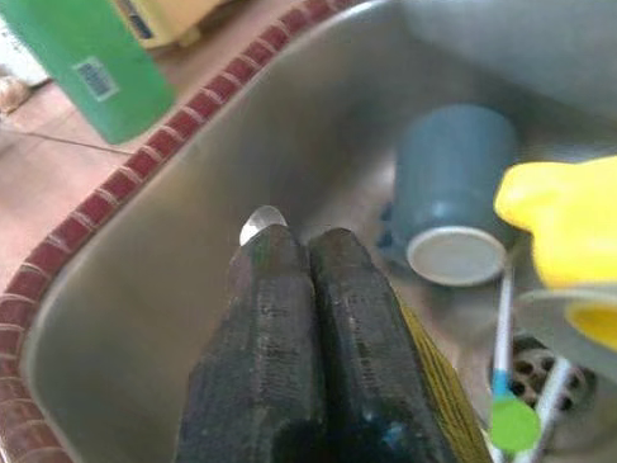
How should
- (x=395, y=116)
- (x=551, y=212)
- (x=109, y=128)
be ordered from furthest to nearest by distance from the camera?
(x=395, y=116)
(x=109, y=128)
(x=551, y=212)

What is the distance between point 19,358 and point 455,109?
0.954 feet

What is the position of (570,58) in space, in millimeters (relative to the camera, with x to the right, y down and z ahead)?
(140, -93, 282)

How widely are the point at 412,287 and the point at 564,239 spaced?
142 mm

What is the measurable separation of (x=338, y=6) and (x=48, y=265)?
0.247 metres

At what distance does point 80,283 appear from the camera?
0.278 metres

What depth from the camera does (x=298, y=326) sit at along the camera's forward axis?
6.6 cm

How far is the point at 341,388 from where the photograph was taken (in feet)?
0.201

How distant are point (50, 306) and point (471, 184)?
242 mm

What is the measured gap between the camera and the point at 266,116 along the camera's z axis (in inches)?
13.83

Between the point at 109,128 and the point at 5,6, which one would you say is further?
the point at 109,128

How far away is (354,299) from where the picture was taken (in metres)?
0.070

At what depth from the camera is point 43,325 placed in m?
0.256

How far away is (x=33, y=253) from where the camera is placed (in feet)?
0.882

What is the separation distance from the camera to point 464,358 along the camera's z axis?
30.7 centimetres

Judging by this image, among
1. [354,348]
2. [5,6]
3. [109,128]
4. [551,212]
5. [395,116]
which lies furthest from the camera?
[395,116]

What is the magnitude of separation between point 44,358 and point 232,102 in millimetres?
193

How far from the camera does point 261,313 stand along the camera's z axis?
0.219ft

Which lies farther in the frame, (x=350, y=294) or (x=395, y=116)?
(x=395, y=116)

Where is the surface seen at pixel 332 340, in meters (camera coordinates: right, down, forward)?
(0.003, 0.014, 0.067)

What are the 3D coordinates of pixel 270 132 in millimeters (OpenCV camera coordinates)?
(-27, -70, 356)

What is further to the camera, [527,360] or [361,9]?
[361,9]
